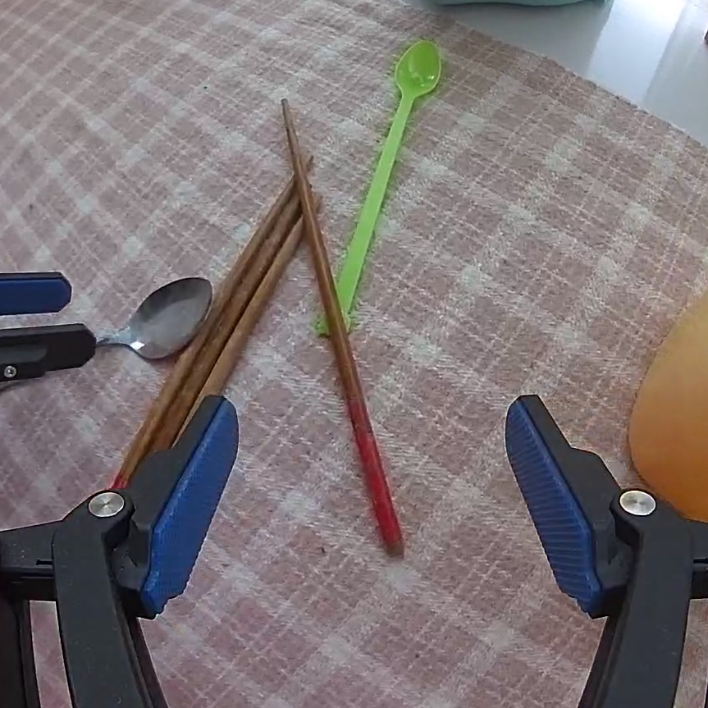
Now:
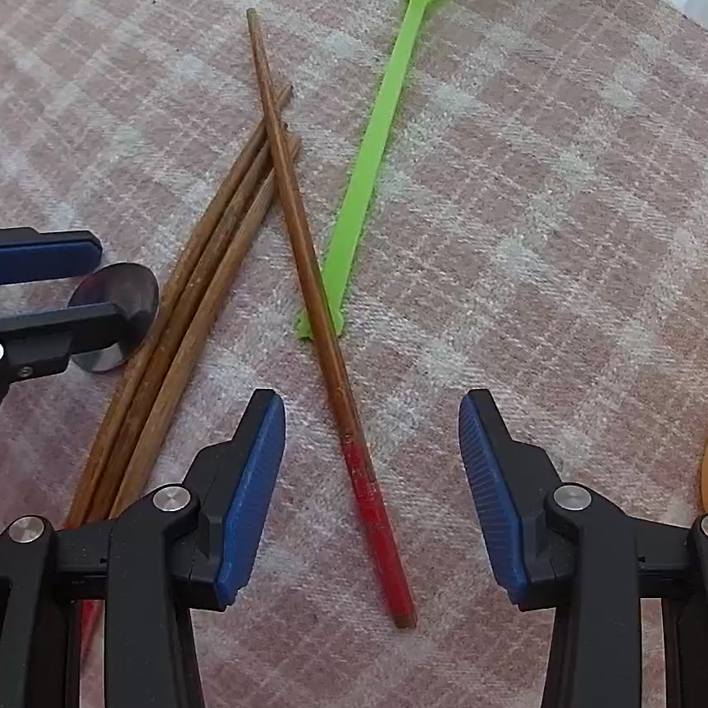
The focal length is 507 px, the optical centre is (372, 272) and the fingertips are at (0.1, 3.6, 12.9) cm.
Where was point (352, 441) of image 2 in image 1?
[357, 407]
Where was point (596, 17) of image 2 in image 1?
[543, 104]
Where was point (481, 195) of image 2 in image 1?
[451, 236]
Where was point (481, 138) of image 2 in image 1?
[452, 196]
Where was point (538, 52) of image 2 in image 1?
[496, 133]
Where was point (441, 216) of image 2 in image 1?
[422, 251]
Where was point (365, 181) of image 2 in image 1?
[367, 226]
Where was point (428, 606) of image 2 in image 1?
[413, 539]
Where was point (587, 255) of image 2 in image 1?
[529, 277]
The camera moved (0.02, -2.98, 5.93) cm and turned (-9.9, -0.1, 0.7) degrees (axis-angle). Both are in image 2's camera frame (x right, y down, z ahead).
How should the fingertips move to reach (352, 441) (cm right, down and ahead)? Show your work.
Same point in image 1: (357, 407)
Lens distortion: small
Corrected for the turn = (357, 407) rotated by (9.9, 0.1, -0.7) degrees = (359, 317)
Disparity in y = 317 - 441 = -124 px
Pixels from centre = 317 - 272 = 45 px
Depth = (focal length * move down - pixels from centre * move ahead) / disparity = (507 * (-2.98) - 45 * 5.93) / (-124) = (-1510.86 - 266.85) / (-124) = -1777.71 / (-124) = 14.3 cm
Right of the camera ≈ -0.6 cm
Down from the camera ≈ 5.0 cm
From the fingertips = (right, down, depth) - fingertips = (-0.6, 5.0, 14.3) - (0.1, 3.6, 12.9) = (-0.7, 1.4, 1.4) cm
Is that point where the fingertips would close? maybe
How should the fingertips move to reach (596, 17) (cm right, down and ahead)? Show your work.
Same point in image 1: (543, 104)
Lens distortion: too large to triangulate
Estimated depth ≈ 17.3 cm
Right of the camera ≈ 9.1 cm
Down from the camera ≈ -10.4 cm
From the fingertips = (right, down, depth) - fingertips = (9.1, -10.4, 17.3) - (0.1, 3.6, 12.9) = (9.0, -14.0, 4.4) cm
Is that point where the fingertips would close? no
